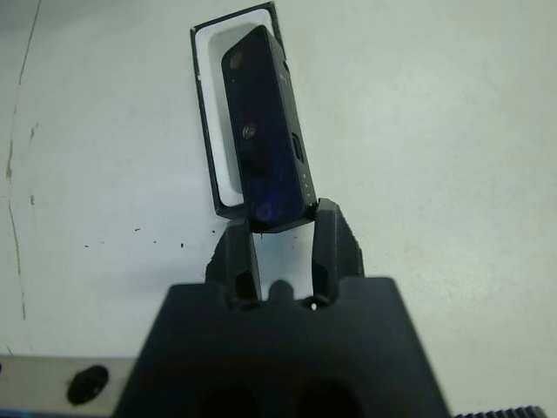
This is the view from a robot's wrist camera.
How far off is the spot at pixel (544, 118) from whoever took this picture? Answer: 12.9 cm
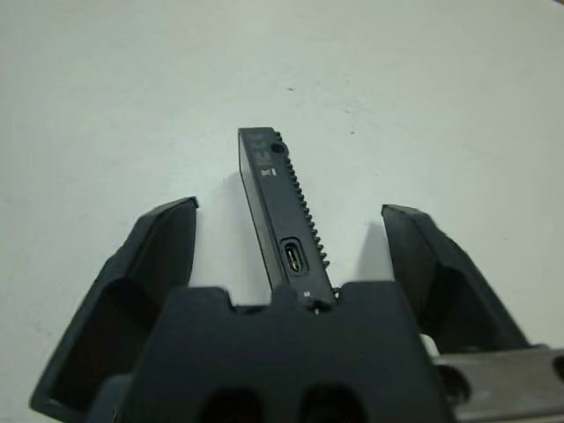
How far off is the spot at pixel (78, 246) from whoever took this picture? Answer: 11.7 cm
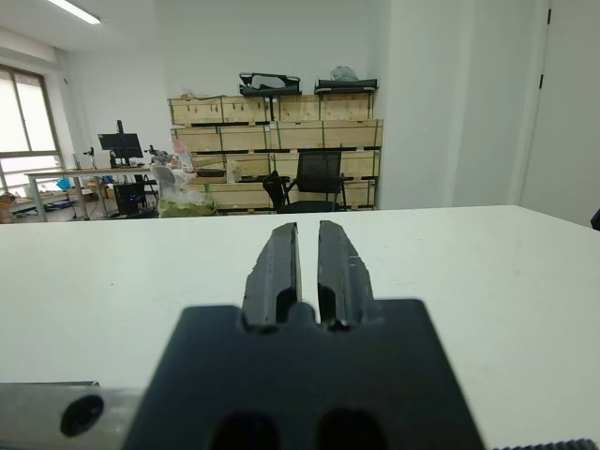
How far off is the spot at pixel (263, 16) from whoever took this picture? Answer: 267.7 cm
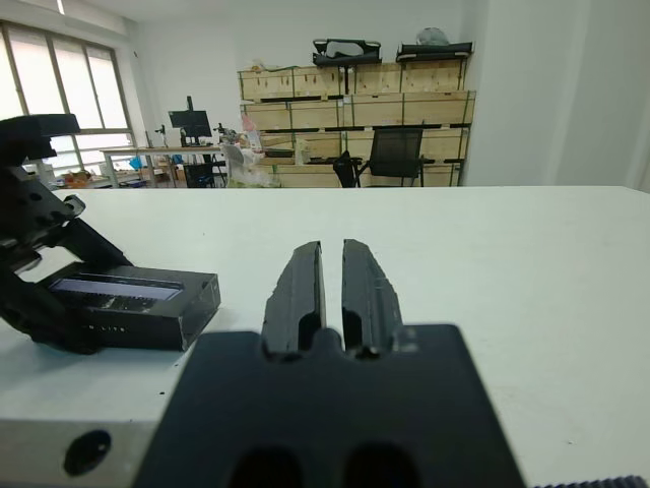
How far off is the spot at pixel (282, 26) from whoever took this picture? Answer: 274.9 cm
